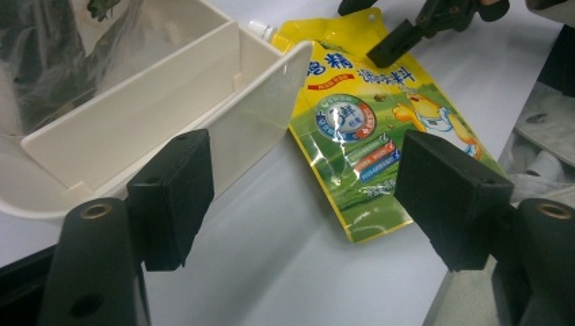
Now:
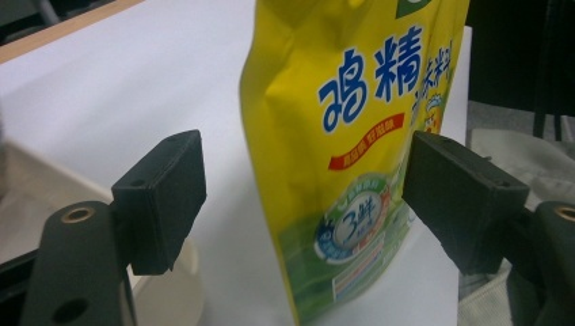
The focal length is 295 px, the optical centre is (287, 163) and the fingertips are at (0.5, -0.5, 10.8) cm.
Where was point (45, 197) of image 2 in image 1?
[164, 26]
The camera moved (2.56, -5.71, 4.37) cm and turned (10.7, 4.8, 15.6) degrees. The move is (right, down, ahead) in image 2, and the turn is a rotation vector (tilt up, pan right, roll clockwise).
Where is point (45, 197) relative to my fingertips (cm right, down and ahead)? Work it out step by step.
Match in image 1: (164, 26)
Lens distortion: small
Without the rotation = (164, 26) rotated by (-10.7, -4.8, -15.6) degrees = (117, 123)
Disparity in y = 123 - 197 = -74 px
Pixels from centre = 123 - 163 = -40 px
Depth = (focal length × move down - pixels from centre × move ahead) / disparity = (295 × (-5.71) - (-40) × 4.37) / (-74) = (-1684.45 - (-174.8)) / (-74) = -1509.65 / (-74) = 20.4 cm
Right of the camera ≈ -16.9 cm
Down from the camera ≈ 2.4 cm
From the fingertips = (right, down, depth) - fingertips = (-16.9, 2.4, 20.4) - (0.5, -0.5, 10.8) = (-17.4, 2.9, 9.6) cm
Between the fingers? no
